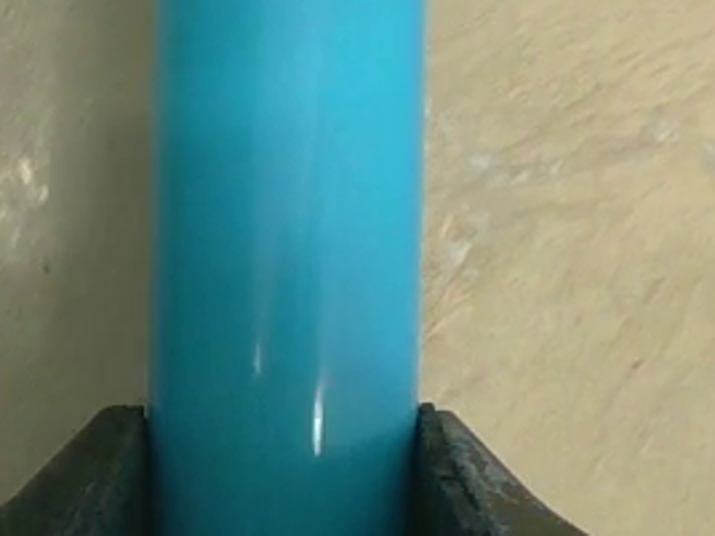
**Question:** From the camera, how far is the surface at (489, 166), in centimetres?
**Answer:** 19.6 cm

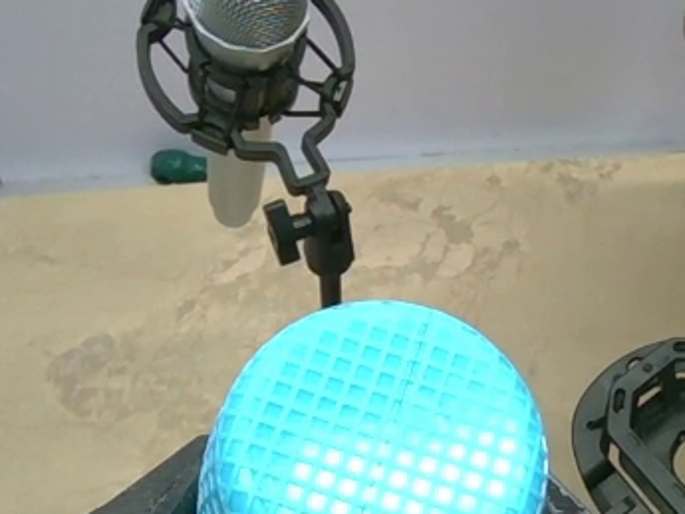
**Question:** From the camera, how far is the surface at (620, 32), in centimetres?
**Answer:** 73.7 cm

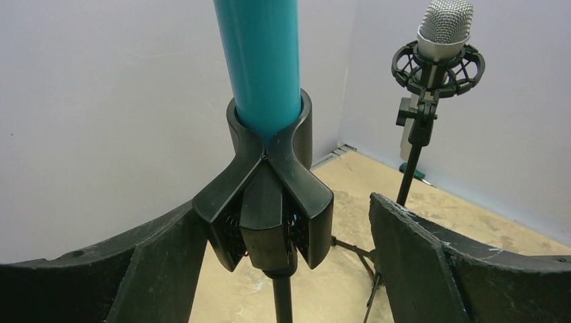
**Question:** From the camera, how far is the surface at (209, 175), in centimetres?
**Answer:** 57.3 cm

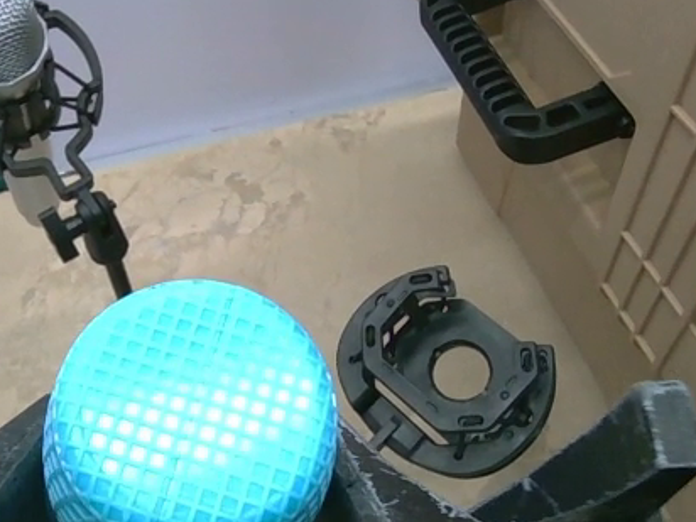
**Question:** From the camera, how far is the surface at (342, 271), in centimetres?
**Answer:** 67.2 cm

